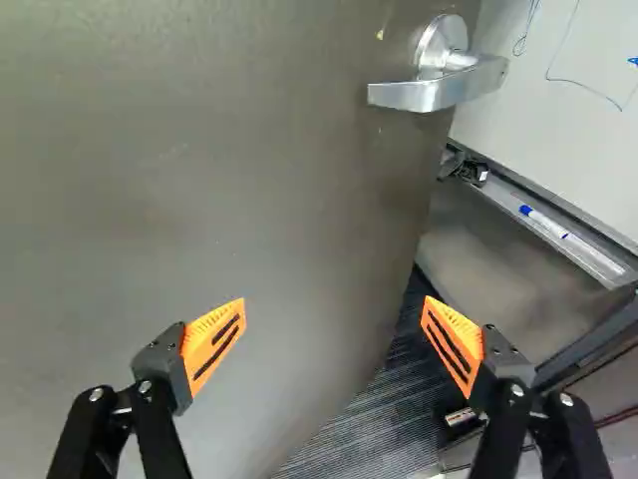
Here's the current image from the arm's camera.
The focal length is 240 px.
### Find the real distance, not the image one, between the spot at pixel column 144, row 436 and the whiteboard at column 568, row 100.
Best guess: 78.7 centimeters.

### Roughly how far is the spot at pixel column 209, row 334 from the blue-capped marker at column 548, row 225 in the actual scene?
~72.1 centimeters

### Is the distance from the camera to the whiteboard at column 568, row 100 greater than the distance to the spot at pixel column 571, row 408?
Yes

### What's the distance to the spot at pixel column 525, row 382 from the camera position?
That's 11.2 centimeters.

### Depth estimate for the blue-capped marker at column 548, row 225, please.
Depth: 54.7 centimeters.

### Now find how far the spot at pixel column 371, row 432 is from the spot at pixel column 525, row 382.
About 92.5 centimeters apart.

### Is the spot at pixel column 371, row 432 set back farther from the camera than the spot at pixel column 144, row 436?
Yes

